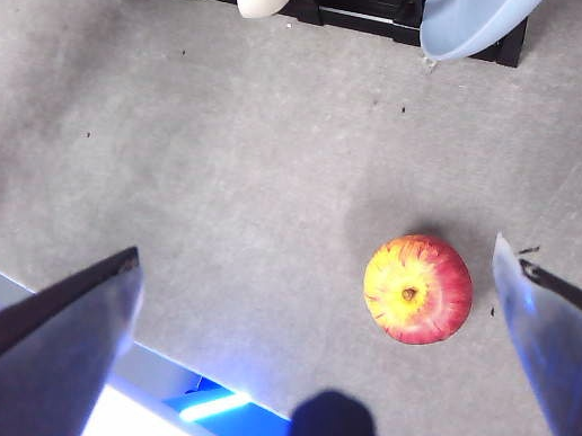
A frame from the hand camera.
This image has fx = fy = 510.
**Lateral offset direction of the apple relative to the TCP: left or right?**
right

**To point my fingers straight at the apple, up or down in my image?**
down

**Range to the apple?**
32.5 cm

